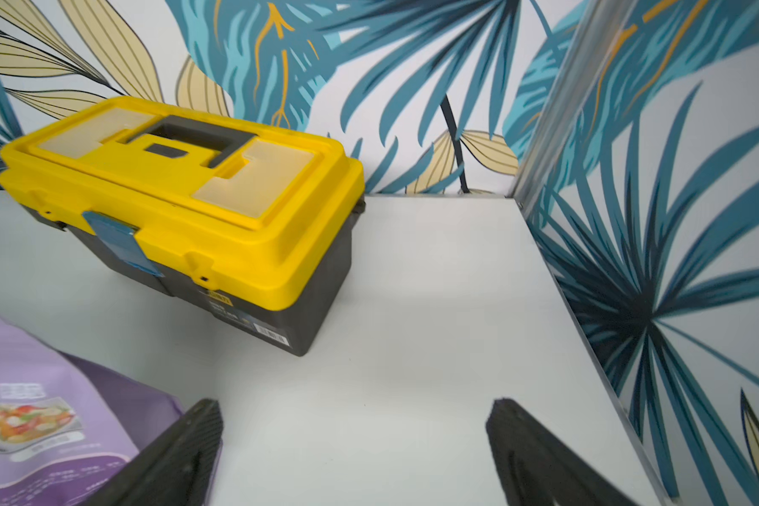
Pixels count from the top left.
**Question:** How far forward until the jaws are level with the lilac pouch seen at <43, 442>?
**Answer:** 3.3 cm

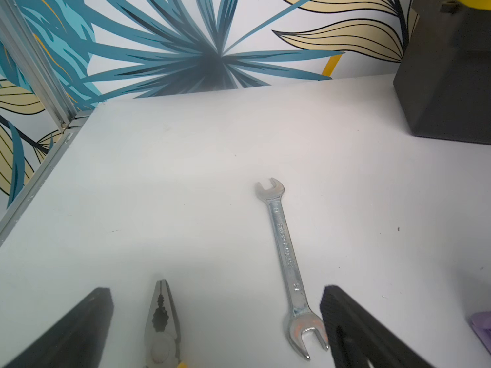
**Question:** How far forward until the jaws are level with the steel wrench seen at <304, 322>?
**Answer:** 3.2 cm

